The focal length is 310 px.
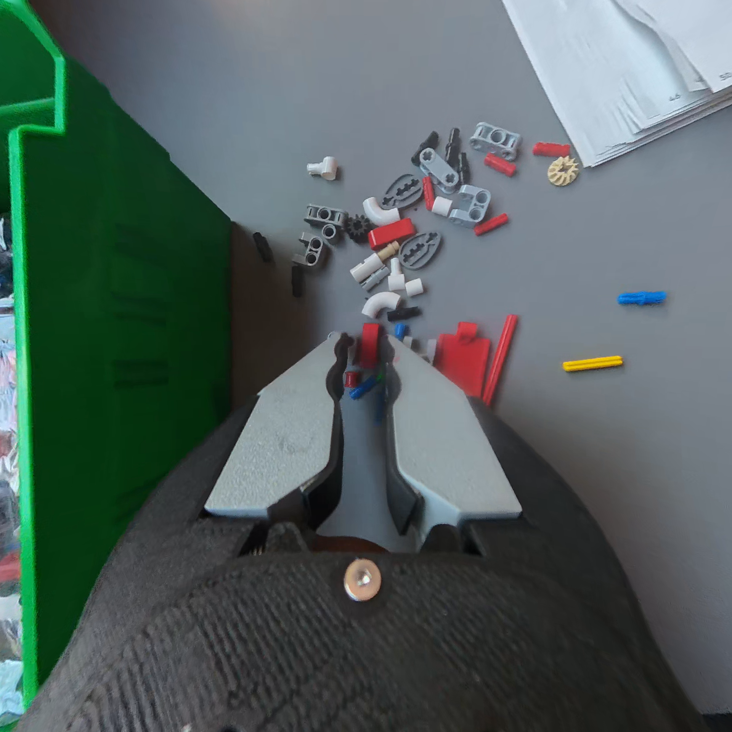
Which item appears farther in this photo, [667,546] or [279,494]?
[667,546]

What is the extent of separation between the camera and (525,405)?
150mm

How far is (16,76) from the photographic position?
9.5 cm

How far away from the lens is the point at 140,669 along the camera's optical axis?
0.135 ft

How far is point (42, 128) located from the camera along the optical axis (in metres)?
0.078

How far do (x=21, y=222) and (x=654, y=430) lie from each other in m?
0.234

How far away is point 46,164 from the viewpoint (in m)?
0.080

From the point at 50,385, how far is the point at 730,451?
9.91 inches

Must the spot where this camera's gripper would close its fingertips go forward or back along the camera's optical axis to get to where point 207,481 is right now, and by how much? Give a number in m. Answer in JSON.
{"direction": "back", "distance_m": 0.083}

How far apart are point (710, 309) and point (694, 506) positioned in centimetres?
8.8

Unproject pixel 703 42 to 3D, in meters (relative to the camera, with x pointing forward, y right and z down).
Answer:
(0.121, 0.133, -0.128)

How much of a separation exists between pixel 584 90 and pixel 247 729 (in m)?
0.228

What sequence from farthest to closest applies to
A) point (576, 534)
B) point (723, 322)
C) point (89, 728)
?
point (723, 322), point (576, 534), point (89, 728)

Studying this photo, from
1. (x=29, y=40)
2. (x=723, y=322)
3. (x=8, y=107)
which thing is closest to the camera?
(x=29, y=40)

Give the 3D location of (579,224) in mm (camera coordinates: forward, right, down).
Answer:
(144, 100, -67)

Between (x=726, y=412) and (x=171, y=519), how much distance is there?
21.1 centimetres

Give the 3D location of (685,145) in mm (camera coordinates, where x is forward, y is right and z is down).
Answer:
(136, 141, -98)

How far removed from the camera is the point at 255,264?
17.5 centimetres

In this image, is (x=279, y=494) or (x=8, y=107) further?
(x=8, y=107)

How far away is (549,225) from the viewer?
0.147m

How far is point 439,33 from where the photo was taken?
0.153 meters

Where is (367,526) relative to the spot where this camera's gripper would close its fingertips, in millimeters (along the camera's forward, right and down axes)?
(14, 1, 102)

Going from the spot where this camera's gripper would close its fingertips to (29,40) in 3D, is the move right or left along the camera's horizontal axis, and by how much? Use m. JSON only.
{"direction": "left", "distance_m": 0.091}

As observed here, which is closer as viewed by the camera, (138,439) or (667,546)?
(138,439)

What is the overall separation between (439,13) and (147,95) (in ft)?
0.562

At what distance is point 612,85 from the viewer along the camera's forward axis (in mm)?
136

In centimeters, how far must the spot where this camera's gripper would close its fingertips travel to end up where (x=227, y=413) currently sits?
9.1
